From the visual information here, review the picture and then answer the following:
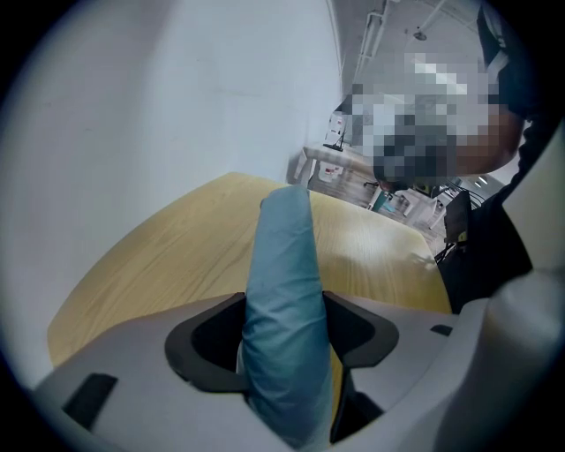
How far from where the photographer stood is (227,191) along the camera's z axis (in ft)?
1.025

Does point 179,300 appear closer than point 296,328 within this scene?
No

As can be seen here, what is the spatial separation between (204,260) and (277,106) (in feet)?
2.185

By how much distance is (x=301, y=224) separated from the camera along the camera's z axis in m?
0.122

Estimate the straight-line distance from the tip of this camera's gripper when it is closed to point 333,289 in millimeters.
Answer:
82

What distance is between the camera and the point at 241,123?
0.347 m

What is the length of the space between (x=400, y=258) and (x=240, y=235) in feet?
1.000

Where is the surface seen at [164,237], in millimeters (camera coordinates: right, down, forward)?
(-200, 18, 184)

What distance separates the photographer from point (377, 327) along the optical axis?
5.1cm

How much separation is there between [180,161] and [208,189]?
0.096 meters

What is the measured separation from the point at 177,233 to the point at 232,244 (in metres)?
0.105

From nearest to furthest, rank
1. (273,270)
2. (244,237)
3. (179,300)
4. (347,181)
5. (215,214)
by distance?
1. (273,270)
2. (179,300)
3. (244,237)
4. (215,214)
5. (347,181)

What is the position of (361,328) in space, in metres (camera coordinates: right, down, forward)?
(0.047, 0.060, 0.061)

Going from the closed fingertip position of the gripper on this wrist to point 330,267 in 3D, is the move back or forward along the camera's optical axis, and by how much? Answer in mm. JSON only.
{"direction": "forward", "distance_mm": 75}

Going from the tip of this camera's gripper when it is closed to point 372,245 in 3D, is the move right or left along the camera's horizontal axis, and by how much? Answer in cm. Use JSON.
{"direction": "right", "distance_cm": 16.5}

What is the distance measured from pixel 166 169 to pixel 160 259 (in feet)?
0.603

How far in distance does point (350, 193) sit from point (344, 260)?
2.233 metres

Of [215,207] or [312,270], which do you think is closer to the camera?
[312,270]

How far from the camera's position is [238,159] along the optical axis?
41.1 cm

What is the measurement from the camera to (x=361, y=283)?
168mm

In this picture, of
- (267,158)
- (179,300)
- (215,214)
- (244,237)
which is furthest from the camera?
(267,158)

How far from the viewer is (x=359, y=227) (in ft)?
0.875

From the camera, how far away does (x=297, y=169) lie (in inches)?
35.65

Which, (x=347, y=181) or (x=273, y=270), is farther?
(x=347, y=181)

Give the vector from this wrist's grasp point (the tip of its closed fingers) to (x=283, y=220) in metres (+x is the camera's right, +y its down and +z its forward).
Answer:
(-0.007, -0.060, 0.014)

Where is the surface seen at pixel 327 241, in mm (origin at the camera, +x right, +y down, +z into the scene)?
(78, 25, 225)

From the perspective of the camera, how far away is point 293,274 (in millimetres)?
101
